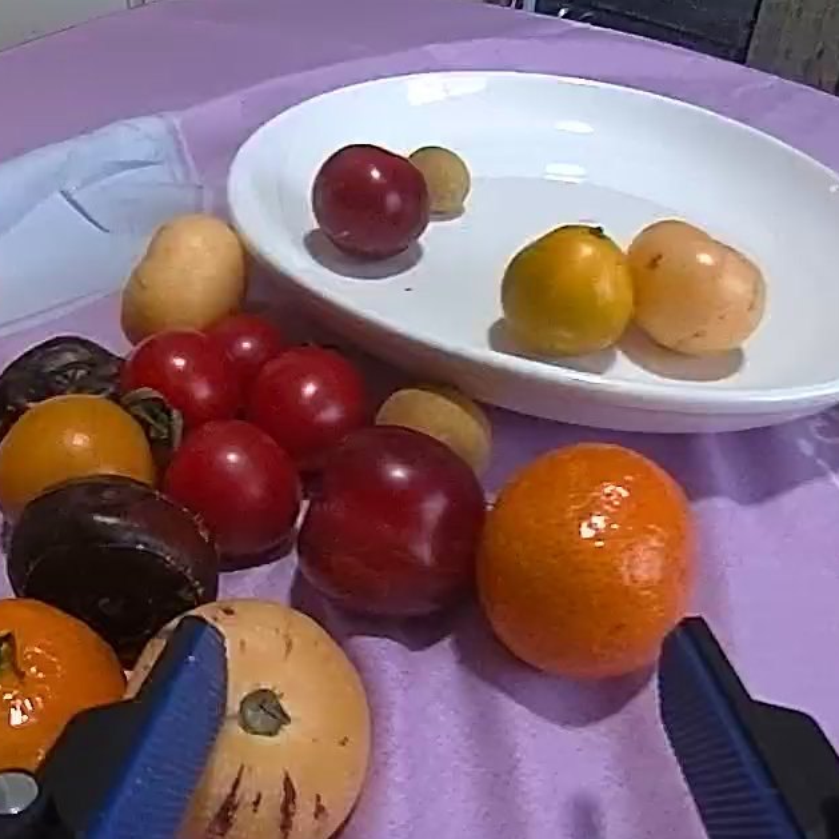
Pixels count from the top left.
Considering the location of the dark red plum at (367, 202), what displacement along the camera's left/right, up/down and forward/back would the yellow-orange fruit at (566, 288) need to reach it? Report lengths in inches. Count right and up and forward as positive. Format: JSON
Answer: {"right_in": -2.3, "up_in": 1.4, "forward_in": 1.6}
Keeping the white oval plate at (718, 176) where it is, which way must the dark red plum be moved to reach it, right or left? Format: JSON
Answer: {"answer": "right"}
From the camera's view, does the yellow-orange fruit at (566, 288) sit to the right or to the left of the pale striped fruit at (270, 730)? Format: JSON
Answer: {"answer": "right"}
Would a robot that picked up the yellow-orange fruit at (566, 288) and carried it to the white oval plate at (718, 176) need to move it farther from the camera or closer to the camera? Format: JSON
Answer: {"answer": "farther"}
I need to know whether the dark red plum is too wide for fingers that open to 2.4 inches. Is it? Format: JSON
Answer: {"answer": false}
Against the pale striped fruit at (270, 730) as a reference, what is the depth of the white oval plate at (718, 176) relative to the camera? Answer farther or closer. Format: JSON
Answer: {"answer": "farther"}
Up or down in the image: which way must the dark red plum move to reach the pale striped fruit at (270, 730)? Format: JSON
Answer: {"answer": "down"}
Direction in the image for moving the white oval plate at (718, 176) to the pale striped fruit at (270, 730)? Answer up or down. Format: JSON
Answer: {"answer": "down"}
